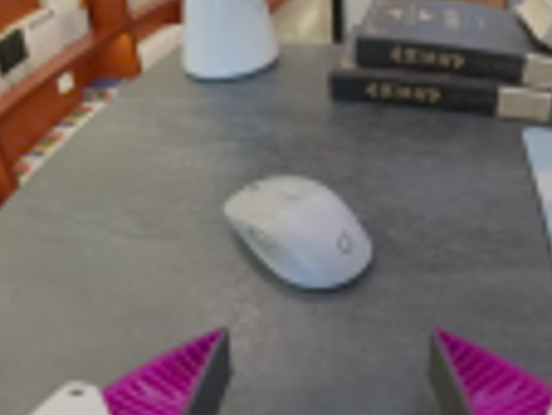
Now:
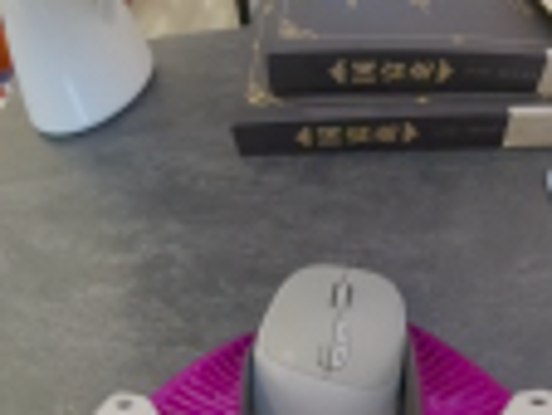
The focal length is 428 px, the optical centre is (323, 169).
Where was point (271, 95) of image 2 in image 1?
[356, 65]
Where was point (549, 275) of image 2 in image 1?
[511, 173]
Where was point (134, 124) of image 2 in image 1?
[262, 79]
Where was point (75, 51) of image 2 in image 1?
[234, 24]
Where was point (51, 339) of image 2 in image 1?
[185, 164]
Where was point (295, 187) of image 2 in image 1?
[361, 115]
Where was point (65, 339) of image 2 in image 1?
[197, 164]
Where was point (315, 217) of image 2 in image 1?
[369, 128]
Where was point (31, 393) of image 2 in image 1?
[159, 188]
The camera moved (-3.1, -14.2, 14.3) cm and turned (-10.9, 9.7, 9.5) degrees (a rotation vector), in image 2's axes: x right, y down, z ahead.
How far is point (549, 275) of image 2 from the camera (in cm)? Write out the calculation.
Match in image 1: (511, 173)
Lens distortion: too large to triangulate
Depth by eye ≈ 20.6 cm
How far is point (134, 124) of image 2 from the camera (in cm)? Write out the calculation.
Match in image 1: (262, 79)
Lens distortion: too large to triangulate
Depth by eye ≈ 30.6 cm
